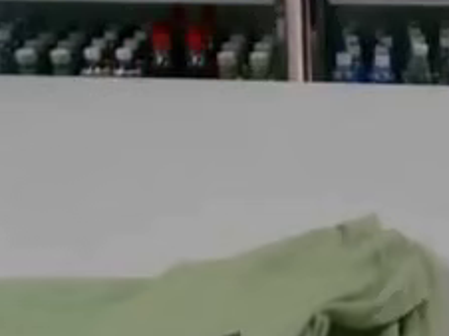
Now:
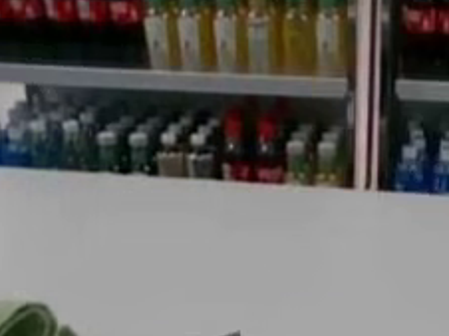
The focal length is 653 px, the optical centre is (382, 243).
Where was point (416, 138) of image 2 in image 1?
[350, 44]
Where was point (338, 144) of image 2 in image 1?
[271, 53]
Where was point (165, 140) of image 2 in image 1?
[90, 55]
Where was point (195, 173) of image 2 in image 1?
hidden
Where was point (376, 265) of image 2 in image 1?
[297, 151]
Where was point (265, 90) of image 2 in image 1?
out of view
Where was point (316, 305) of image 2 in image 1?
[238, 188]
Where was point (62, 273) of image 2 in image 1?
out of view
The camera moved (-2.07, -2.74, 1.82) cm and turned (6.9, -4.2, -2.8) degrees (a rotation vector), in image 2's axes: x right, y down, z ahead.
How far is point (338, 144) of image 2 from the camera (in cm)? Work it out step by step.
In image 1: (271, 53)
Lens distortion: small
With the camera's turn undone = (271, 53) rotated by (-6.9, 4.2, 2.8) degrees = (329, 133)
Shift in y = 133 - 144 = -11 px
Pixels from centre = 133 - 243 = -110 px
Depth = (focal length · move down - pixels from centre · move ahead) / shift = (653 · (-2.74) - (-110) · 1.82) / (-11) = (-1789.22 - (-200.2)) / (-11) = -1589.02 / (-11) = 144.5 cm
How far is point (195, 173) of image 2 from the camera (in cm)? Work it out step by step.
In image 1: hidden, so can't triangulate
Estimated depth ≈ 146.3 cm
